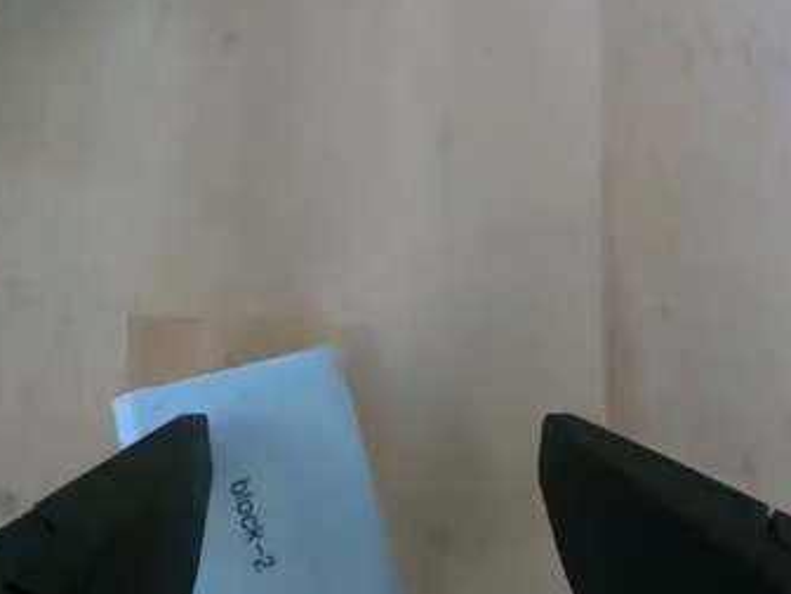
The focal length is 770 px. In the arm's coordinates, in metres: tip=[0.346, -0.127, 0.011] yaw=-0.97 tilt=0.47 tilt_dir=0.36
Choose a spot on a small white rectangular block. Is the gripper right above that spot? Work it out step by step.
Small white rectangular block: pixel (267, 562)
Going straight down, the gripper lands at: (379, 441)
Error right in the picture ≈ -0.017 m
Error up in the picture ≈ -0.016 m
Picture right, in the arm's axes = (cos(yaw), sin(yaw)) = (cos(-0.97), sin(-0.97)) = (0.565, -0.825)
Picture up, in the arm's axes = (-sin(yaw), cos(yaw)) = (0.825, 0.565)
Move = error right · picture right + error up · picture up = -0.017 · (0.565, -0.825) + (-0.016) · (0.825, 0.565) = (-0.023, 0.005) m
New position = tip + move = (0.346, -0.127) + (-0.023, 0.005) = (0.323, -0.122) m
Length of the move = √((-0.023)² + 0.005²) = 0.024 m
Lined up (within 0.02 m)? 0.024 ≥ 0.02, so no
